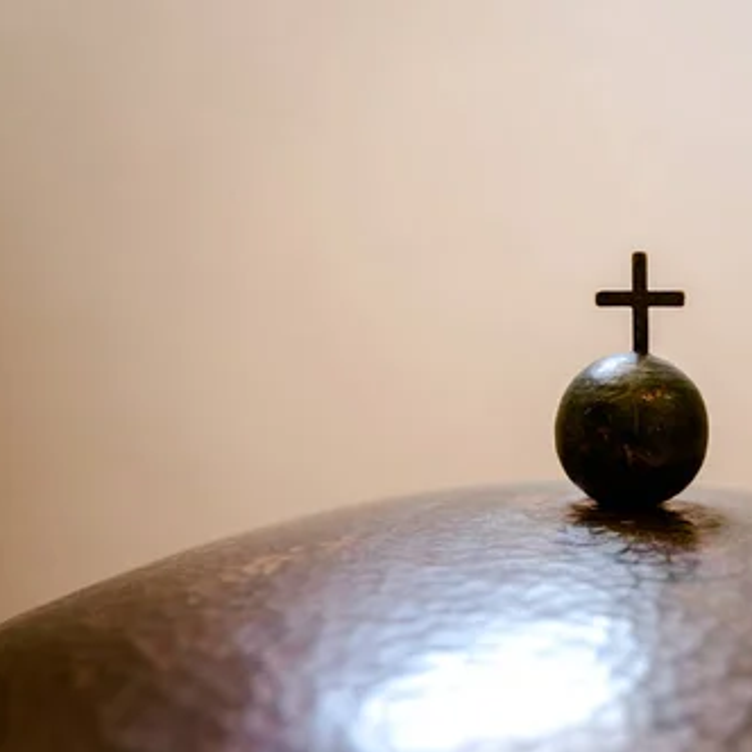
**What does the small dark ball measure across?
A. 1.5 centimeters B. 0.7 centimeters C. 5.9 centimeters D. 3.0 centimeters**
C.

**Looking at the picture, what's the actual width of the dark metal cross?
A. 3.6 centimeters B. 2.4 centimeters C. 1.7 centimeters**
A.

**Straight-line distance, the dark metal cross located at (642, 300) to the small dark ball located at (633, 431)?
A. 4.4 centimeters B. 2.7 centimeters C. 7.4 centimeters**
C.

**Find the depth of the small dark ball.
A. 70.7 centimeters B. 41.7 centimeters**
A.

